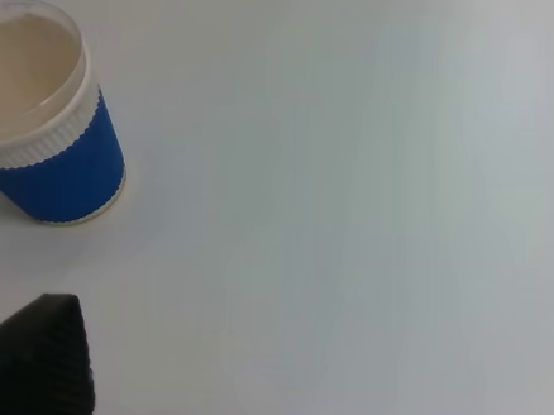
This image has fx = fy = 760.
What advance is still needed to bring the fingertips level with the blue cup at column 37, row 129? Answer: 21.7 centimeters.
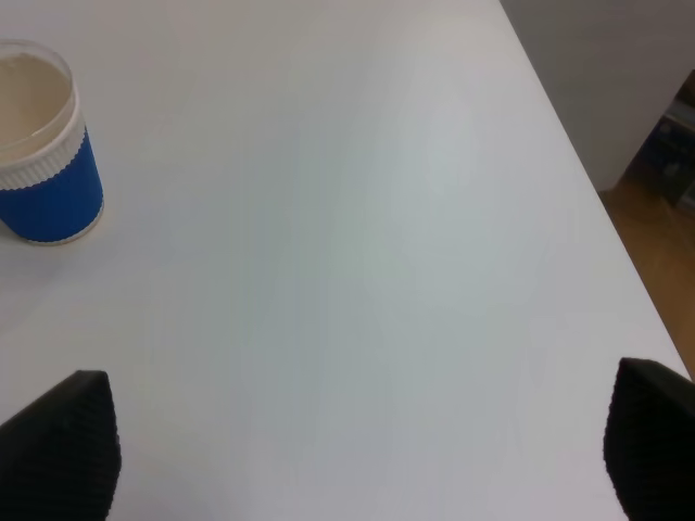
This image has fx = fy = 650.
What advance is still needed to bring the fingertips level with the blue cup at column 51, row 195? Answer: 24.5 centimeters.
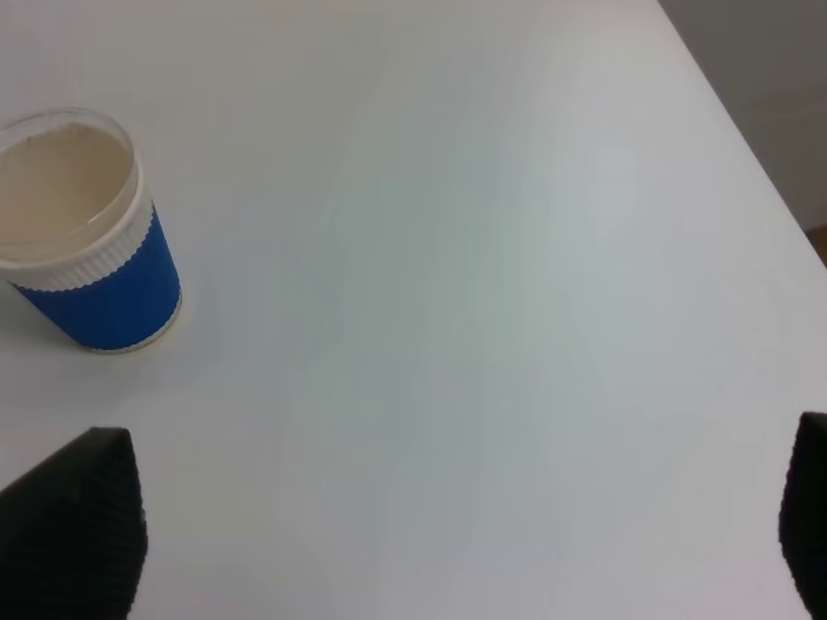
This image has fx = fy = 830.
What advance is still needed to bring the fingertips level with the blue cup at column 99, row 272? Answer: 22.8 centimeters.
